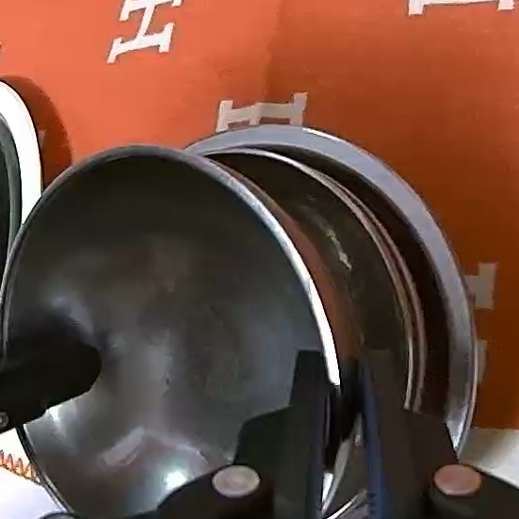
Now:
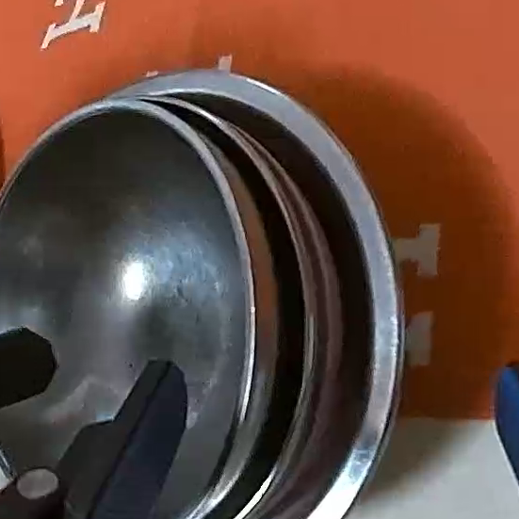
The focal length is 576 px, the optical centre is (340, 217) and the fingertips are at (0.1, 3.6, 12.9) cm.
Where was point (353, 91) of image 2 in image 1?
[423, 139]
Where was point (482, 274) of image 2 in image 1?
out of view
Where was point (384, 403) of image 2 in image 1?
[461, 414]
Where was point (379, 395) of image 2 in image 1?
[456, 406]
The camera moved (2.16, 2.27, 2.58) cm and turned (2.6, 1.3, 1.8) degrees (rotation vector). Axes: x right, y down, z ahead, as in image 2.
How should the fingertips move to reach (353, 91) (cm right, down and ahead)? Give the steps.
In image 1: (423, 139)
Lens distortion: small
With the camera's turn undone = (423, 139) rotated by (-2.6, -1.3, -1.8) degrees = (407, 163)
Shift in y = 163 − 91 = 72 px
Pixels from centre = 163 − 217 = -54 px
Depth = (focal length × move down − pixels from centre × move ahead) / shift = (576 × 2.27 − (-54) × 2.58) / 72 = (1307.52 − (-139.32)) / 72 = 1446.84 / 72 = 20.1 cm
Right of the camera = (x − centre x) × depth / focal length = (353 − 340) × 20.1 / 576 = 0.5 cm
Down from the camera = (y − centre y) × depth / focal length = (91 − 217) × 20.1 / 576 = -4.4 cm
Offset = (right, down, depth) − fingertips = (0.5, -4.4, 20.1) − (0.1, 3.6, 12.9) = (0.4, -8.0, 7.2) cm
Is that point where the fingertips would close? no
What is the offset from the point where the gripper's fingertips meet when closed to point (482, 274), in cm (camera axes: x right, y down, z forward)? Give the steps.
In image 1: out of view, so can't triangulate
Depth ≈ 17.0 cm
Right of the camera = (x − centre x) × depth / focal length = (482 − 340) × 17.0 / 576 = 4.2 cm
Down from the camera = (y − centre y) × depth / focal length = (274 − 217) × 17.0 / 576 = 1.7 cm
Offset = (right, down, depth) − fingertips = (4.2, 1.7, 17.0) − (0.1, 3.6, 12.9) = (4.1, -1.9, 4.1) cm
Is that point where the fingertips would close? no
